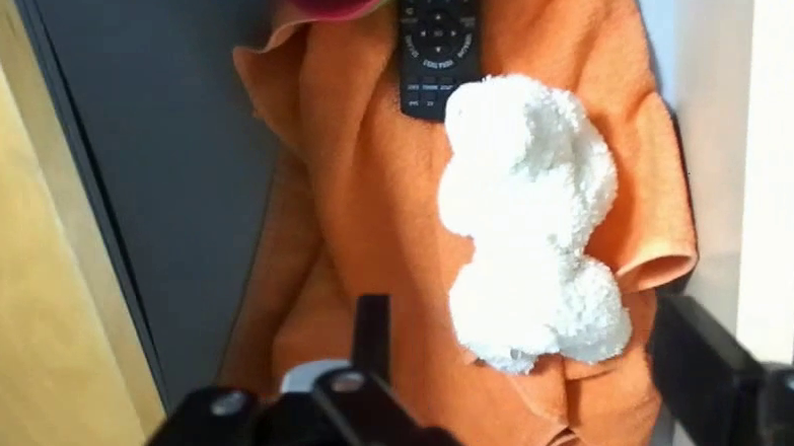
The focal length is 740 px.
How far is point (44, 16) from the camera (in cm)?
34.2
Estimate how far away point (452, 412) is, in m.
0.46
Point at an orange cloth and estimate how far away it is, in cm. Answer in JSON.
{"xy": [379, 225], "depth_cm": 46.1}
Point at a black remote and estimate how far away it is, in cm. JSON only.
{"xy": [440, 43], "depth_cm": 41.6}
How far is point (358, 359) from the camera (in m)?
0.13
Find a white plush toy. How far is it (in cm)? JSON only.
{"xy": [531, 225], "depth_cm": 39.3}
